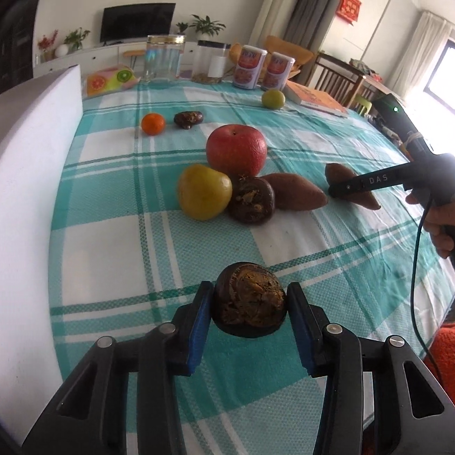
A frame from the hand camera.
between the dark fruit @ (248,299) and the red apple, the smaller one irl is the dark fruit.
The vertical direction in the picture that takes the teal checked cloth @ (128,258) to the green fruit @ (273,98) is up.
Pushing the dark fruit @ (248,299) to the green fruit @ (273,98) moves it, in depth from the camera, farther
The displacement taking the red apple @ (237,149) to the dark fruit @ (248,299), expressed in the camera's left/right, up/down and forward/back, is 0.4 inches to the right, 4.3 inches down and 3.7 inches back.
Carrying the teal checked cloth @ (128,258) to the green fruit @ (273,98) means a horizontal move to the right in the frame.
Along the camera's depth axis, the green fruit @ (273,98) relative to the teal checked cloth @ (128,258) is farther.
